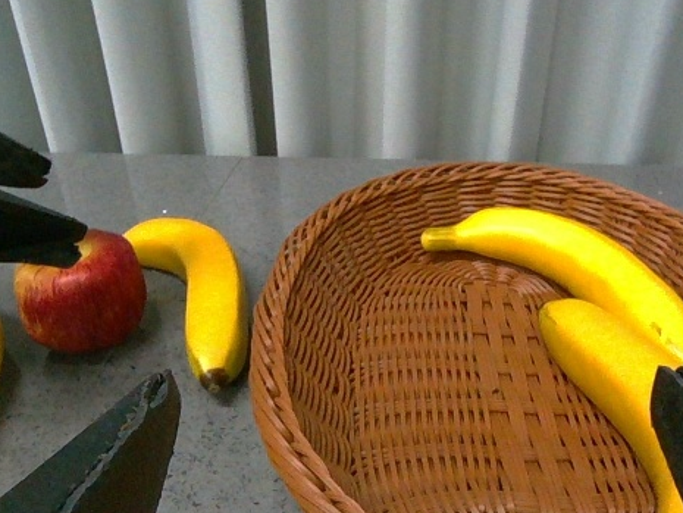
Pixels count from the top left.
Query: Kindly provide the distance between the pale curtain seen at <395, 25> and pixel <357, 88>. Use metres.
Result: approximately 0.089 m
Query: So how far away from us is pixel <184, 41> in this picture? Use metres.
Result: approximately 0.623 m
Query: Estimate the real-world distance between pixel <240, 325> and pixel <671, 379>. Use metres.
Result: approximately 0.264 m
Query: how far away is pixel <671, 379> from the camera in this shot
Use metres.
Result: approximately 0.093 m
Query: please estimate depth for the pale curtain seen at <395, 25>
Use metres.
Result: approximately 0.568 m
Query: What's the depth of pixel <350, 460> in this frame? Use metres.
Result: approximately 0.265 m
